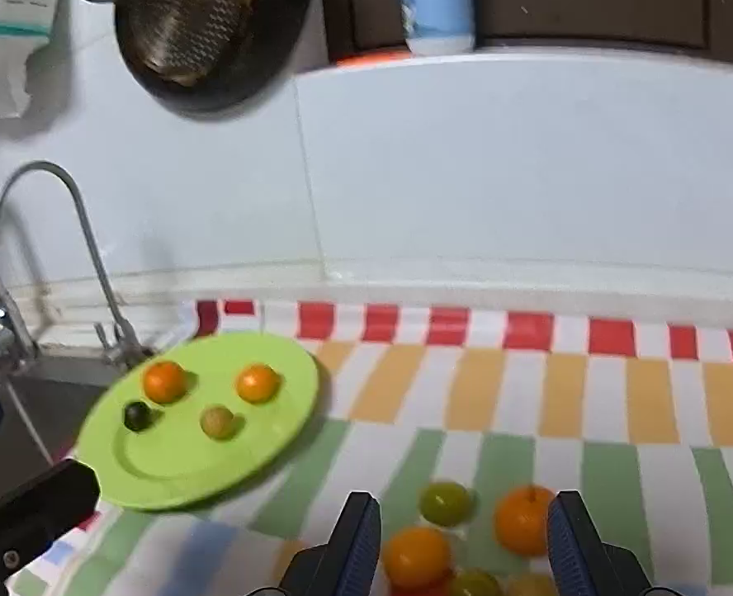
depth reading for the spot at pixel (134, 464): 366 mm
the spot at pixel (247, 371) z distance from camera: 410 mm
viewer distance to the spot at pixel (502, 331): 447 mm
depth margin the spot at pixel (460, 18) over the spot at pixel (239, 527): 84 mm
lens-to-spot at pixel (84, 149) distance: 553 mm
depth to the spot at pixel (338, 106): 439 mm
